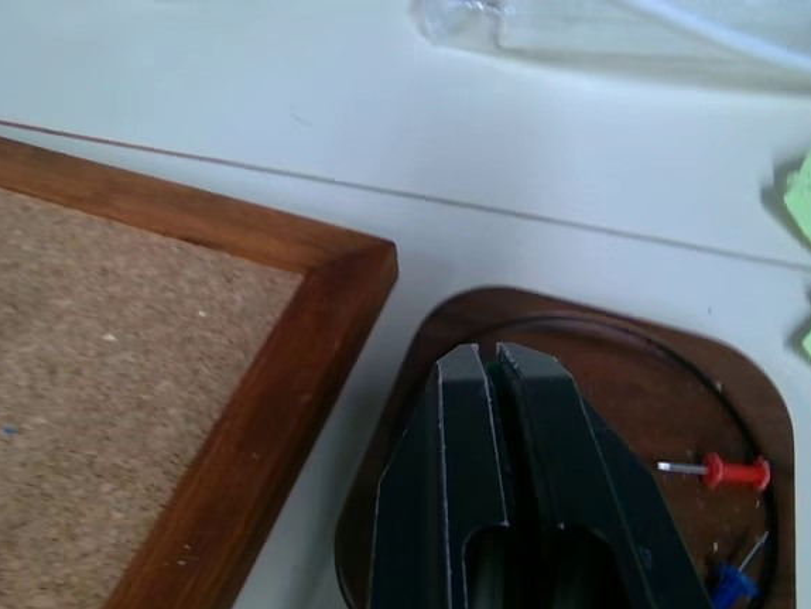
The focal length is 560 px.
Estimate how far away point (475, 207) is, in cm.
18.4
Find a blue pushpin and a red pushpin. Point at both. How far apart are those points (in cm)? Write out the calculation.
Blue pushpin: at (733, 585), depth ≈ 11.4 cm
Red pushpin: at (715, 472), depth ≈ 12.6 cm
Difference across the image ≈ 2.1 cm
Depth difference = 12.6 - 11.4 = 1.2 cm
Total distance = √(difference across the image² + depth difference²) = √(2.1² + 1.2²) = 2.4 cm
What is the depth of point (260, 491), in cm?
12.0
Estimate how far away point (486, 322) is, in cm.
14.8
